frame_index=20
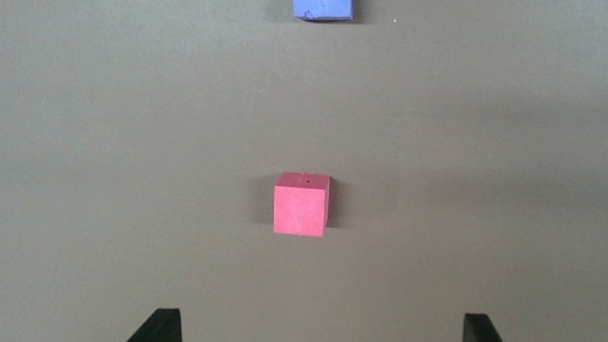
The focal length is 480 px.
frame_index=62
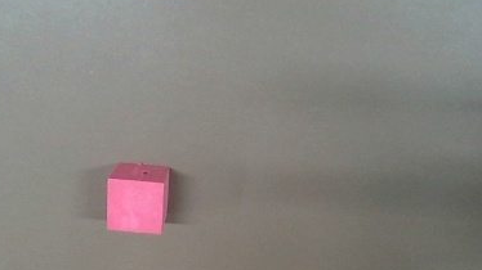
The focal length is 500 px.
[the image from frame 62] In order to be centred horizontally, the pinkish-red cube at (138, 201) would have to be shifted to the right.
